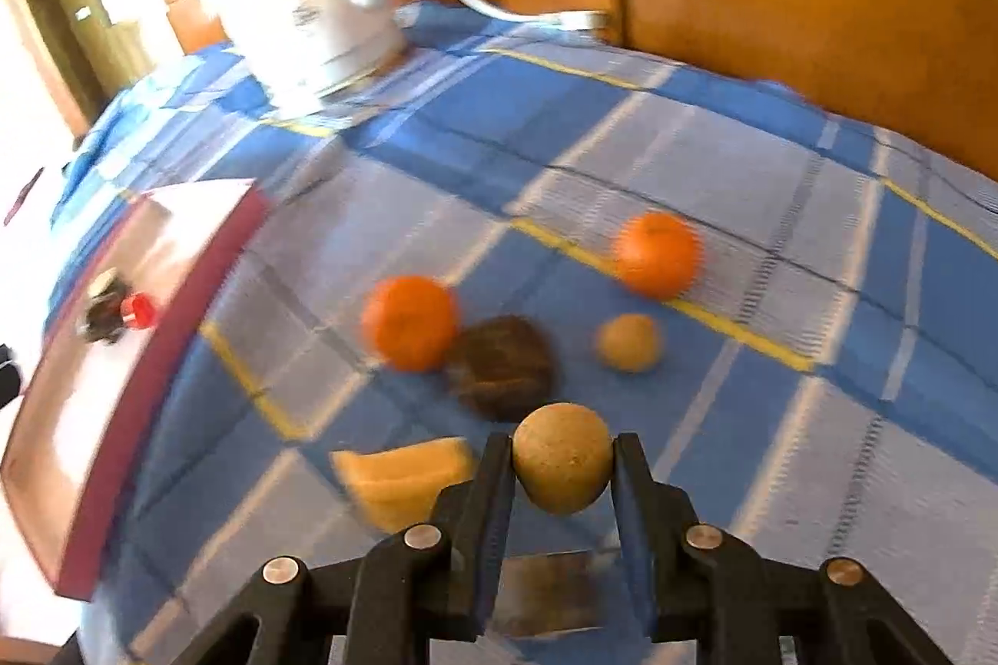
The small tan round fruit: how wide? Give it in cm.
2.4 centimetres

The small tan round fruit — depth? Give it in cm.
10.8 centimetres

